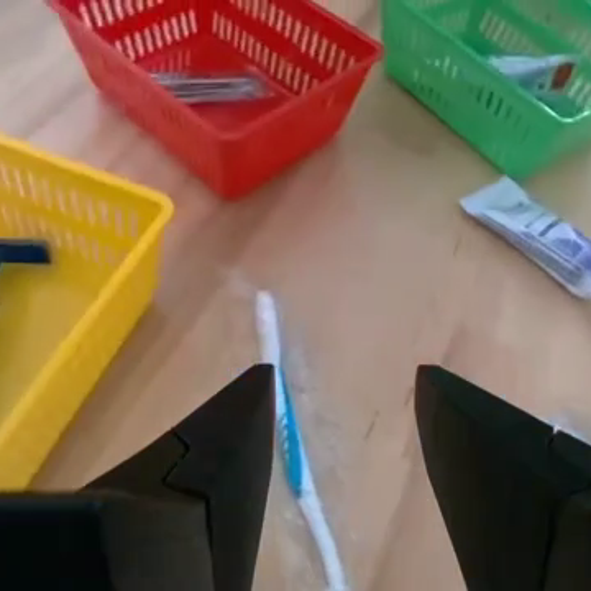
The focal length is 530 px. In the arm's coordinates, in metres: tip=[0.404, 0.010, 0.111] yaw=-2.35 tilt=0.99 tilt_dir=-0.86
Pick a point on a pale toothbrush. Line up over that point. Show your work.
Pale toothbrush: pixel (294, 430)
Where the gripper would land: (292, 531)
Gap right in the image ≈ 0.000 m
Gap up in the image ≈ 0.037 m
Image right, in the arm's axes = (cos(yaw), sin(yaw)) = (cos(-2.35), sin(-2.35)) = (-0.703, -0.711)
Image up, in the arm's axes = (-sin(yaw), cos(yaw)) = (0.711, -0.703)
Move = gap right · image right + gap up · image up = 0.000 · (-0.703, -0.711) + 0.037 · (0.711, -0.703) = (0.026, -0.026) m
Goal = tip + move = (0.404, 0.010) + (0.026, -0.026) = (0.430, -0.016) m
Length of the move = √(0.026² + (-0.026)²) = 0.037 m
Lined up already (within 0.02 m)? 0.037 ≥ 0.02, so no
